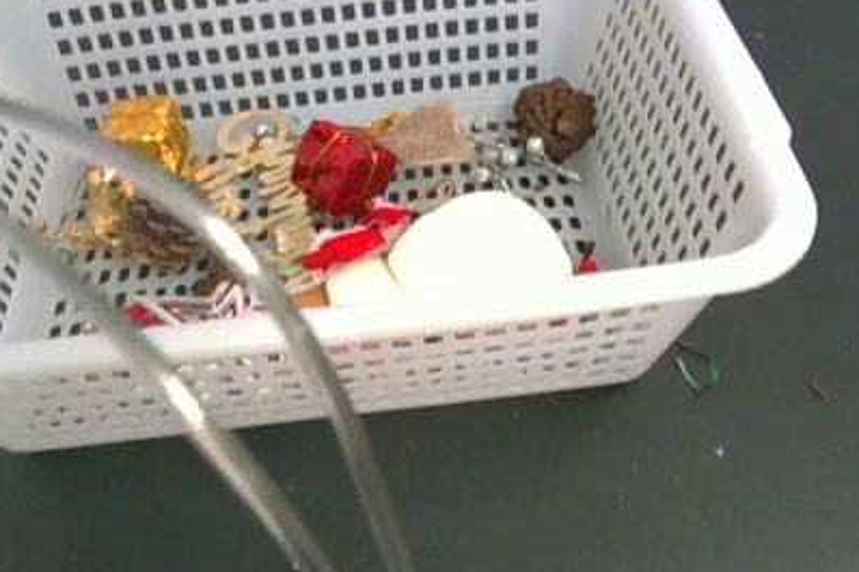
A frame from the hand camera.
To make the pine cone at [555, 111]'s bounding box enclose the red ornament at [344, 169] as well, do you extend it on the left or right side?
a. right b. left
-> b. left
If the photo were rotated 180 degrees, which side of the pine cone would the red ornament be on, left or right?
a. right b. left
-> a. right
